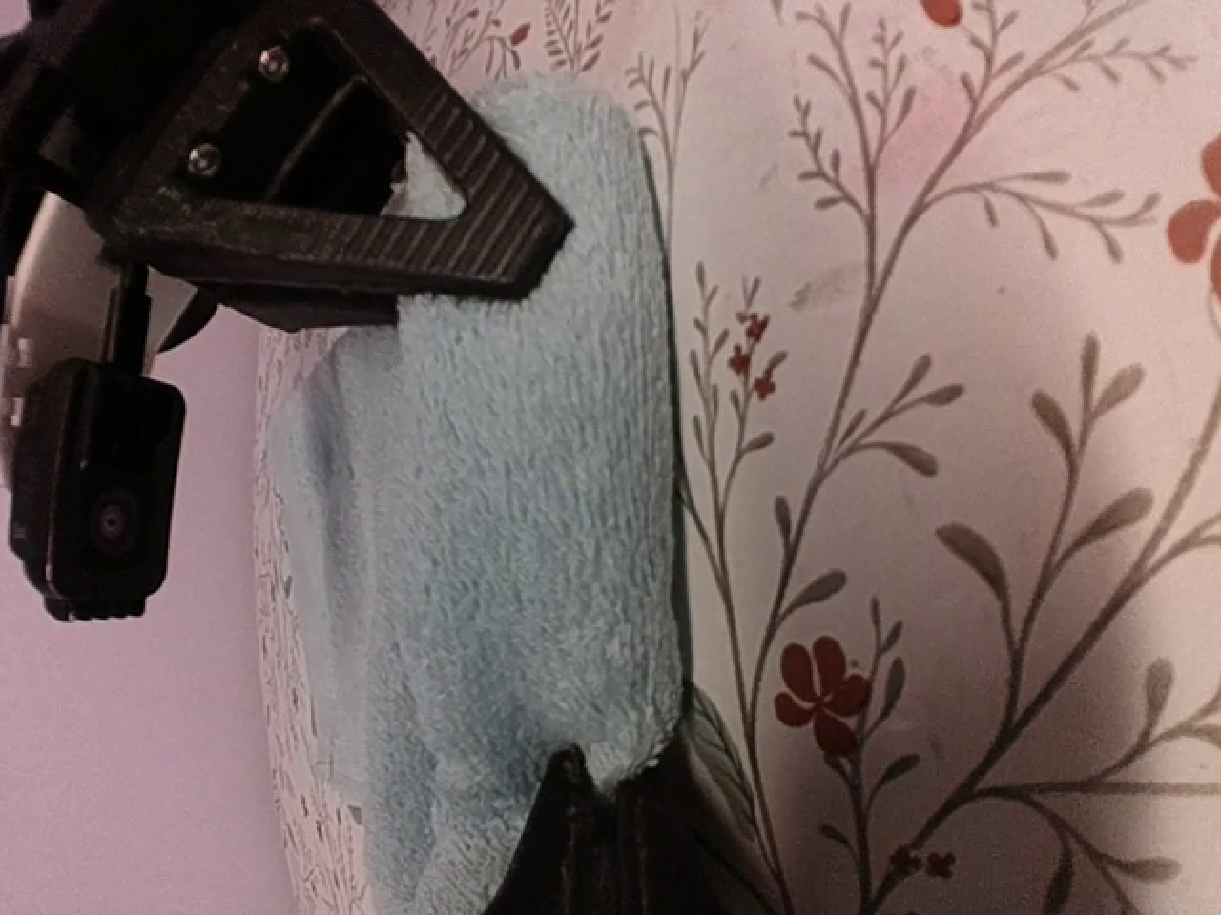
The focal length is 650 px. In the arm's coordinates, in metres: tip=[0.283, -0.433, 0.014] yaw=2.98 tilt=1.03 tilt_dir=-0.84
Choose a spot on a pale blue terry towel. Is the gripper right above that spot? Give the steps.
Pale blue terry towel: at (472, 458)
Going straight down, the gripper lands at: (607, 776)
Offset right in the picture ≈ -0.007 m
Offset up in the picture ≈ 0.050 m
Picture right, in the arm's axes = (cos(yaw), sin(yaw)) = (cos(2.98), sin(2.98)) = (-0.987, 0.161)
Picture up, in the arm's axes = (-sin(yaw), cos(yaw)) = (-0.161, -0.987)
Move = offset right × picture right + offset up × picture up = -0.007 × (-0.987, 0.161) + 0.050 × (-0.161, -0.987) = (-0.001, -0.050) m
Goal = tip + move = (0.283, -0.433) + (-0.001, -0.050) = (0.282, -0.483) m
Distance to move = √((-0.001)² + (-0.050)²) = 0.050 m
Lined up (within 0.02 m)? 0.050 ≥ 0.02, so no
